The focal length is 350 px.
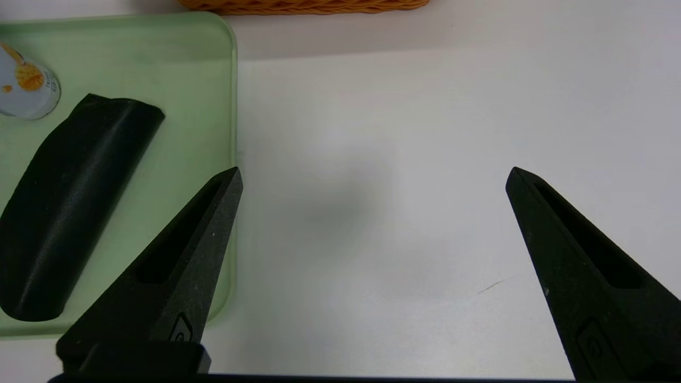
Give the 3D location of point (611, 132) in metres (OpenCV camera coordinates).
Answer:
(0.227, -0.052, 0.291)

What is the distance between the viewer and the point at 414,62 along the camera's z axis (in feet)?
1.01

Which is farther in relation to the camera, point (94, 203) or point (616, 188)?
point (616, 188)

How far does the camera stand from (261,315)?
269 mm

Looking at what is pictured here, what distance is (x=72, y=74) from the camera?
1.010 feet

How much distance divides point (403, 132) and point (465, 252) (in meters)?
0.11

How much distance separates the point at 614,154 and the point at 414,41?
7.69 inches

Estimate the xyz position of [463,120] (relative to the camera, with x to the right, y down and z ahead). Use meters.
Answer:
(0.103, -0.063, 0.295)

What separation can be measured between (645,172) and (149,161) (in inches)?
16.34

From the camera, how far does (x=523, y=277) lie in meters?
0.27

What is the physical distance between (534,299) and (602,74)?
0.21 metres

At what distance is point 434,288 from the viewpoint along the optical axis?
27.0 centimetres

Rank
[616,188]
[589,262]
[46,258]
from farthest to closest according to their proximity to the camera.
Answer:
[616,188]
[46,258]
[589,262]

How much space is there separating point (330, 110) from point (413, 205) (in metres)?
0.11

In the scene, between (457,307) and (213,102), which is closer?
(457,307)

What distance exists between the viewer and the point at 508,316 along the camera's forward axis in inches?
10.42

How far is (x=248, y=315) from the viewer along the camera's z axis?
0.27 meters

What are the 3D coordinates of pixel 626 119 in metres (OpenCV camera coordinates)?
(0.242, -0.064, 0.292)

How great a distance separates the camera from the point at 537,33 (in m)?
0.31

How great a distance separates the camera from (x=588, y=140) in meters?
0.29

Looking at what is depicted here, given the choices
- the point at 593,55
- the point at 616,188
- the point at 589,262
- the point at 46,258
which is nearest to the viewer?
the point at 589,262

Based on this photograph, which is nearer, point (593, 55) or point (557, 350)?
point (557, 350)

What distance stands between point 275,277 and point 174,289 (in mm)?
213
